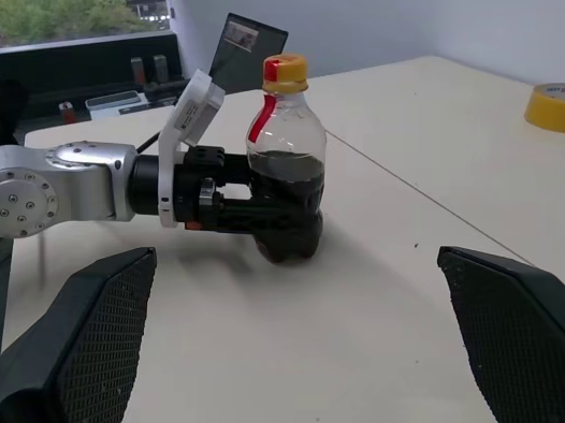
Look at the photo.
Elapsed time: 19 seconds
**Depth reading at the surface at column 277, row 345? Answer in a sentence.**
The surface at column 277, row 345 appears at a camera distance of 283mm.

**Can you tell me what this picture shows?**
A robot arm's gripper is holding a partly filled plastic bottle of dark liquid over a pale tabletop, with the black fingers of another gripper in the foreground and a roll of tape off to the right.

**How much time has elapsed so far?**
So far, 19 seconds have elapsed.

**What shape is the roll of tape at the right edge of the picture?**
It is round, like a short cylinder or ring.

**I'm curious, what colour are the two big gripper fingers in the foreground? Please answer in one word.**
Black

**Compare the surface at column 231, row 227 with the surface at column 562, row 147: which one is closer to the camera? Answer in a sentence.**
The surface at column 231, row 227 and the surface at column 562, row 147 differ in depth, and the closer of them is the surface at column 231, row 227.

